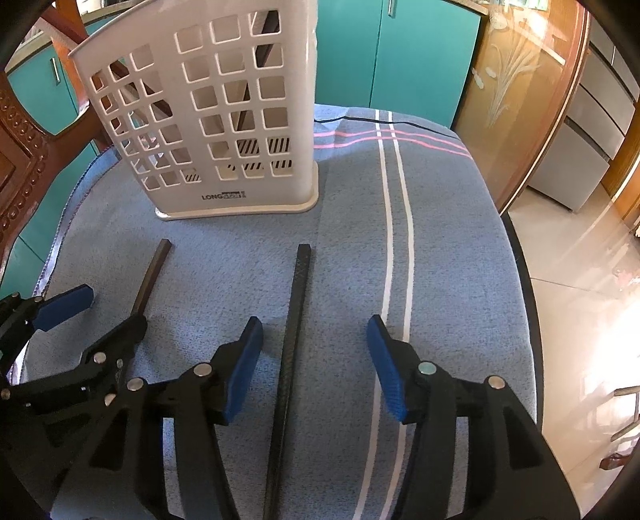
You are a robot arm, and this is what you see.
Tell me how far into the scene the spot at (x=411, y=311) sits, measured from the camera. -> Its depth is about 5.0 inches.
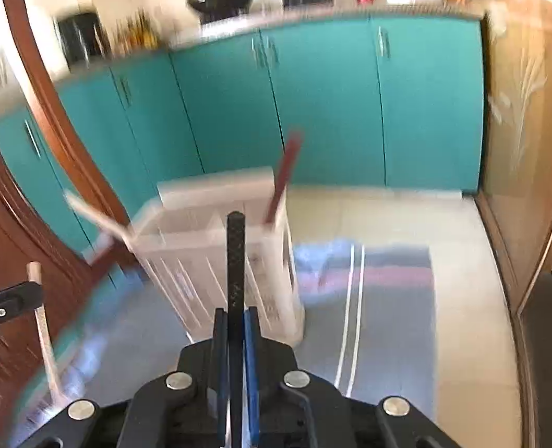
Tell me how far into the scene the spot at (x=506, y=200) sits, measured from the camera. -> Its depth is about 35.5 inches.
